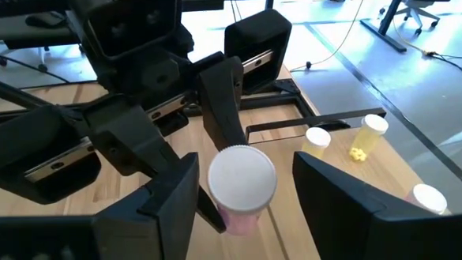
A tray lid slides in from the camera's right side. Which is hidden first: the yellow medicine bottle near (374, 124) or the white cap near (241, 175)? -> the yellow medicine bottle
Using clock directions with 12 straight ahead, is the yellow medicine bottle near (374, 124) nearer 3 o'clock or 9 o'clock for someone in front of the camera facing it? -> 9 o'clock
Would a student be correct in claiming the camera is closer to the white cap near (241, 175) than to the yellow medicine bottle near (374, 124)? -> yes
